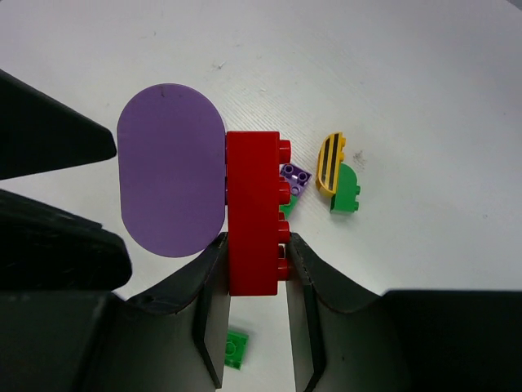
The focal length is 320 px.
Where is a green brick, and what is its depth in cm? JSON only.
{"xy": [236, 339], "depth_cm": 31.2}
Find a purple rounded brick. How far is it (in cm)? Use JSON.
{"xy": [171, 128], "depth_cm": 11.2}
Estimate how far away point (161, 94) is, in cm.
11.0
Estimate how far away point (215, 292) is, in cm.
9.2
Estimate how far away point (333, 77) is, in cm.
36.2
